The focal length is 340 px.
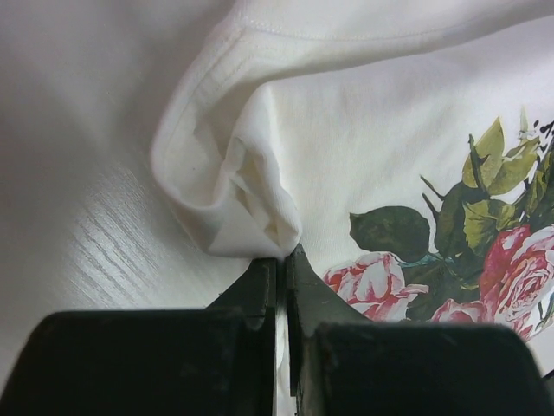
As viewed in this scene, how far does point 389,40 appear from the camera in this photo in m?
0.130

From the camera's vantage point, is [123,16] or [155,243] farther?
[155,243]

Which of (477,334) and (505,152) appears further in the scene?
(505,152)

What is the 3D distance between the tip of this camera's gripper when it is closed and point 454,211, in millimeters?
89

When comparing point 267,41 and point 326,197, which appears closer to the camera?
point 267,41

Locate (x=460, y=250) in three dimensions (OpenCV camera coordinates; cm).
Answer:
(9.6, 2.2, 18.0)

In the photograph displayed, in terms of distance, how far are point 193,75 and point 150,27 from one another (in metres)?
0.018

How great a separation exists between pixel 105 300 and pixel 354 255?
0.108 metres

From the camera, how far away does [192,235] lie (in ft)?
0.437

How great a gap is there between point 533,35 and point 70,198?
196 millimetres

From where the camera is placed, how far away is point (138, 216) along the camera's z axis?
126mm

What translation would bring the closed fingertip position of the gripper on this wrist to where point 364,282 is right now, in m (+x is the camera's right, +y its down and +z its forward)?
(0.040, 0.017, 0.017)

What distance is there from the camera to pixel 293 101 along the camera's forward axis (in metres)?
0.122

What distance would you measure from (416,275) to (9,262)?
0.176 metres

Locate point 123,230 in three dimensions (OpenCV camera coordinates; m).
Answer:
(-0.060, 0.008, 0.127)

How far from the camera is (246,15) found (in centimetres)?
10.8

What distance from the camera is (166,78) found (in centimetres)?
11.0

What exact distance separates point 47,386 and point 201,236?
0.102m

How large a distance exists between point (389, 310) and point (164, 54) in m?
0.158

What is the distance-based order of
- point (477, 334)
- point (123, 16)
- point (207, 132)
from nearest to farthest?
point (477, 334) → point (123, 16) → point (207, 132)

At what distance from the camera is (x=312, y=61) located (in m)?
0.123

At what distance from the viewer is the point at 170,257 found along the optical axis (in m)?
0.139

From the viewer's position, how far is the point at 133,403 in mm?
29

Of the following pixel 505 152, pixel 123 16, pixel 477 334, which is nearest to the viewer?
pixel 477 334

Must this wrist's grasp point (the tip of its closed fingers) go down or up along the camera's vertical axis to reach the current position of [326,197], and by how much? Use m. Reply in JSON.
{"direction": "up", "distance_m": 0.024}

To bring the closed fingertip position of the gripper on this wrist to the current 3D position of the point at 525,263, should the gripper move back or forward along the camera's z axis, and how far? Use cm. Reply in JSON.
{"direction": "forward", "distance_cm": 5.9}

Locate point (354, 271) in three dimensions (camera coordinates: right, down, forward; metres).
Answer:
(0.035, 0.030, 0.161)
